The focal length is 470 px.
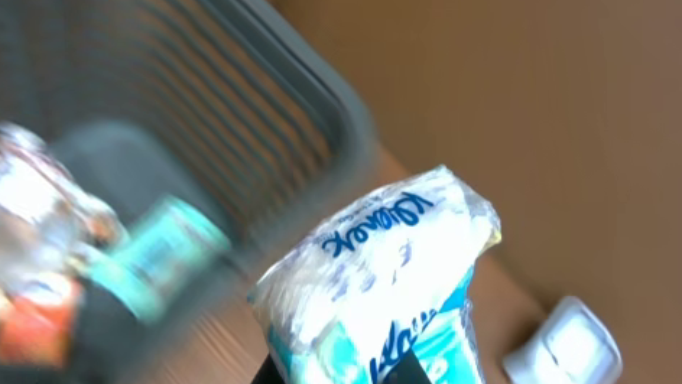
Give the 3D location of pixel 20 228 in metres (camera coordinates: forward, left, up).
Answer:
(0.425, 0.292, -0.034)

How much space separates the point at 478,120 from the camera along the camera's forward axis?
0.65 meters

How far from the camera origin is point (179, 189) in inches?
21.24

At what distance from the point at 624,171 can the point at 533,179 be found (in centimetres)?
11.4

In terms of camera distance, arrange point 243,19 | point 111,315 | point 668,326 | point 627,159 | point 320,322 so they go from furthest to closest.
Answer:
point 668,326 → point 627,159 → point 111,315 → point 243,19 → point 320,322

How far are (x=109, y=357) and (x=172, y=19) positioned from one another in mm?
312

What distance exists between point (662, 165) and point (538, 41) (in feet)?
0.65

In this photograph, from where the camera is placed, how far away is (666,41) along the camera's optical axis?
0.46m

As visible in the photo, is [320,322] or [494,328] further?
[494,328]

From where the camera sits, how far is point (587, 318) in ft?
2.08

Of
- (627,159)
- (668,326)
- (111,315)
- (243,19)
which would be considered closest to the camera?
(243,19)

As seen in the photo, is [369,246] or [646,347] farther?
[646,347]

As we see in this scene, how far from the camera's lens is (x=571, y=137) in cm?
57.5

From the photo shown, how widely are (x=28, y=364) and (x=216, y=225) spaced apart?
213mm

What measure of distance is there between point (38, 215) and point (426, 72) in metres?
0.50

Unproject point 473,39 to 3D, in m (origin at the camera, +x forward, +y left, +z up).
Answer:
(0.591, -0.168, 0.193)

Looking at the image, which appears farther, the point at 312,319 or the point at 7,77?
the point at 7,77

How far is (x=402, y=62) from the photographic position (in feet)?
2.22

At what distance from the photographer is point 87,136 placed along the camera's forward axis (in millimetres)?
516

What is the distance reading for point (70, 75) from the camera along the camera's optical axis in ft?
1.43

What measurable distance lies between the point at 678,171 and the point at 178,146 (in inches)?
21.98

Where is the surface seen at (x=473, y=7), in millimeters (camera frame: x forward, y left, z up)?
(571, -162, 226)

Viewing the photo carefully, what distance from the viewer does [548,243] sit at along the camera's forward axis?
674mm
